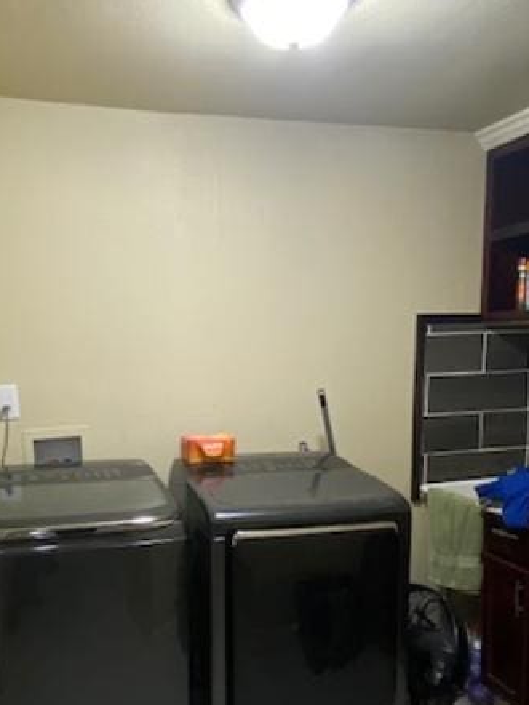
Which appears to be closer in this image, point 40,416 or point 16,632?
point 16,632

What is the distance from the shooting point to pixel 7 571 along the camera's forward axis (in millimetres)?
1557

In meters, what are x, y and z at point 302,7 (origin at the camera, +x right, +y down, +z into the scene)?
(0.08, -0.77, 1.66)

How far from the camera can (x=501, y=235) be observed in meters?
2.81

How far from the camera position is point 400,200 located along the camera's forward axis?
276 cm

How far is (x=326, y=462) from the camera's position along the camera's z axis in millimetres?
2343

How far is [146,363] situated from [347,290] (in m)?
0.84

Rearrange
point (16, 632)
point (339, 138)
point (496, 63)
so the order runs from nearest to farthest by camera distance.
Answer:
point (16, 632)
point (496, 63)
point (339, 138)

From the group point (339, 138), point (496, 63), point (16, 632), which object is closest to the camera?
point (16, 632)

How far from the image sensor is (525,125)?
2.66m

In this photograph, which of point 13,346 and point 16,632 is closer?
point 16,632

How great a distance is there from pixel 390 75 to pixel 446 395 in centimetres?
123

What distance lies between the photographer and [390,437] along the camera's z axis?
275 cm

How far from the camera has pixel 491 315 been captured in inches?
111

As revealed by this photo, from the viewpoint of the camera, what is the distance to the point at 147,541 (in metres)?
1.69

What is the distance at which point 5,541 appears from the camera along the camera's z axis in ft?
5.14

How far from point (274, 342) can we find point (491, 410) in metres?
0.99

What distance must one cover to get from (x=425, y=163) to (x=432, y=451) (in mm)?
1132

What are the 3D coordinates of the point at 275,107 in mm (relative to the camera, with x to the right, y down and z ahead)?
(25, -827, 2477)

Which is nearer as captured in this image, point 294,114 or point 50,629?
point 50,629

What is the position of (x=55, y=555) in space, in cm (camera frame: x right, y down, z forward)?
(-53, 52, 160)

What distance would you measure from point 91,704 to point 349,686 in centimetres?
74

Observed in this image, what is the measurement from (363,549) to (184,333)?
104 centimetres
